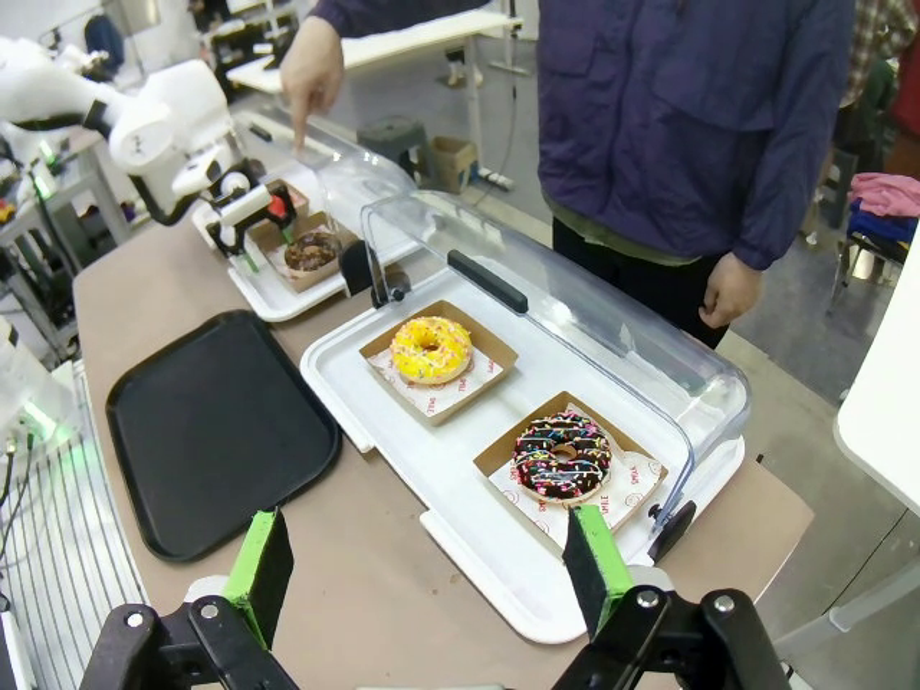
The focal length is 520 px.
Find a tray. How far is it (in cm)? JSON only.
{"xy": [222, 431], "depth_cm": 58.5}
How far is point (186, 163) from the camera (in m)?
0.62
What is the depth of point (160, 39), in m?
3.14
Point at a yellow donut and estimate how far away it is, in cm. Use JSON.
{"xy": [433, 348], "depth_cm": 61.0}
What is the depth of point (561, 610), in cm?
41.3
